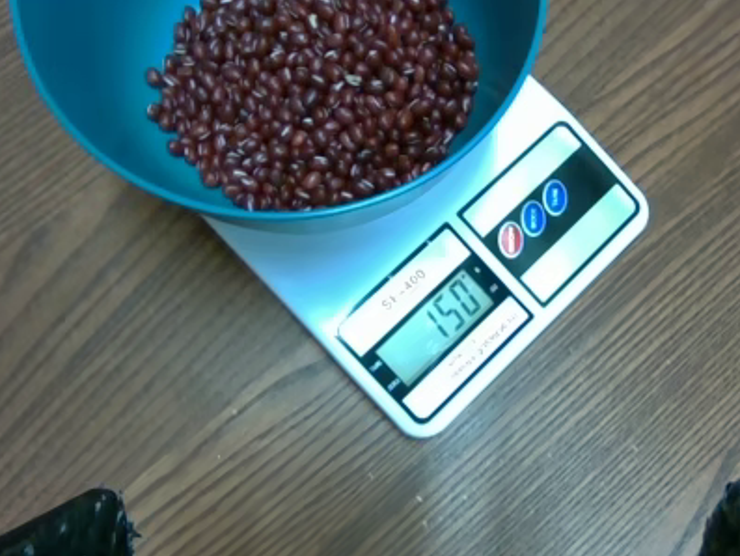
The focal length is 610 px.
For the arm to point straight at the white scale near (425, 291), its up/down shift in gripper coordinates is 3.4 cm down.
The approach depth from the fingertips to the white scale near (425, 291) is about 16.6 cm.
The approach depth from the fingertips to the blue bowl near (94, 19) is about 16.7 cm.
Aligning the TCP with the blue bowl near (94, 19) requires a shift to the left.
